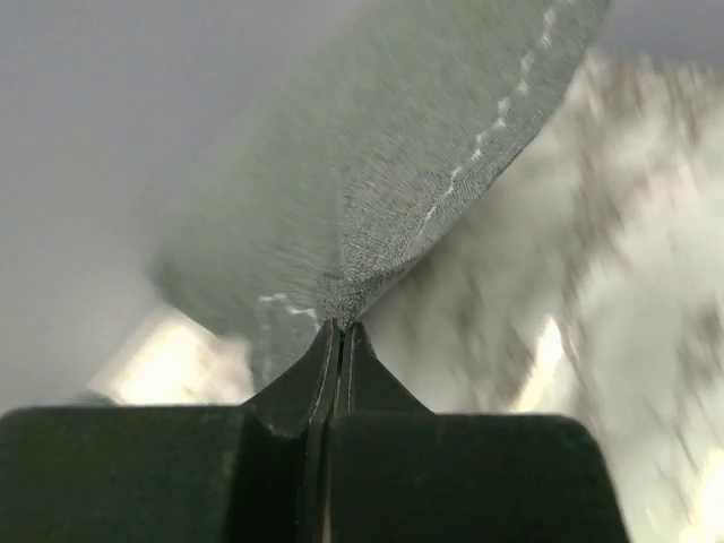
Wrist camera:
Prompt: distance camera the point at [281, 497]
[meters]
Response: Around 0.053 m

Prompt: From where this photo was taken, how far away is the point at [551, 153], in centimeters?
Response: Around 51.8 cm

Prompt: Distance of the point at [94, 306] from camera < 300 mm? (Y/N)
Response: N

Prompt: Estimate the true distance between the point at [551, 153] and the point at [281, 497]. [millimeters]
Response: Around 547 mm

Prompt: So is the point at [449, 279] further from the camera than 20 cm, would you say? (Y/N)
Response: Y

